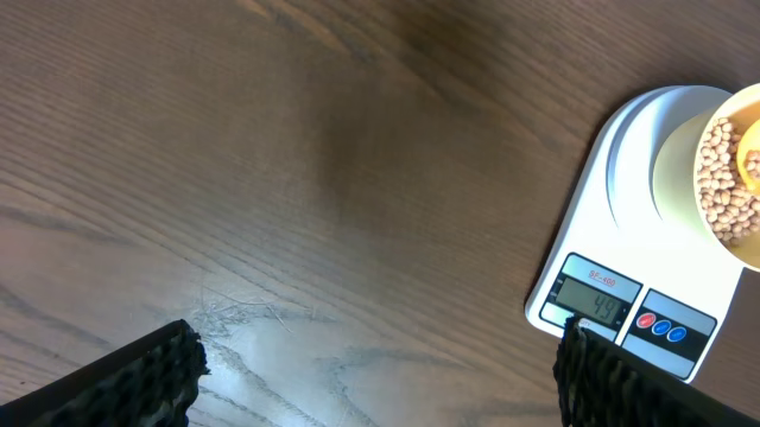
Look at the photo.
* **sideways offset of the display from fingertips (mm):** 153 right
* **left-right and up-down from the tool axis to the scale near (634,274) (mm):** 189 right and 94 down
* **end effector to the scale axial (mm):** 167
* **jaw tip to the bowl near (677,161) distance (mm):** 250
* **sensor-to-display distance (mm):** 283
